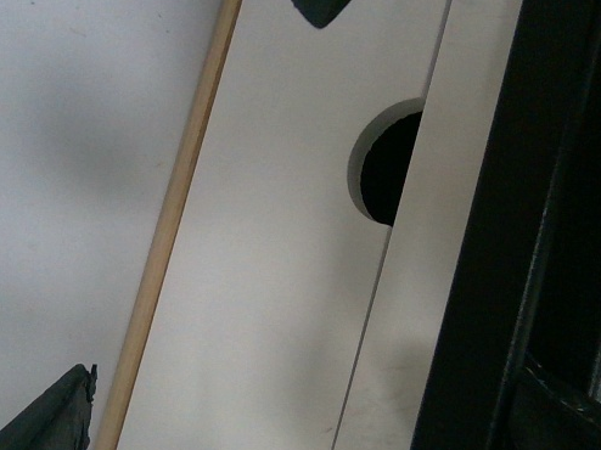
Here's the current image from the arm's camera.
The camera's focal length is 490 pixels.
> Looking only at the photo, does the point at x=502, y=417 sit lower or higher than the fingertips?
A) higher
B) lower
B
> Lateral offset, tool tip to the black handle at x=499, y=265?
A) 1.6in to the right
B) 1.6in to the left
A
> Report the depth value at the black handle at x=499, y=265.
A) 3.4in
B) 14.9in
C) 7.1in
A
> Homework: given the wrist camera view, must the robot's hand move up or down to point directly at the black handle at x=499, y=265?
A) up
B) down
A
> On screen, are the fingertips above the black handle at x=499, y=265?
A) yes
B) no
B
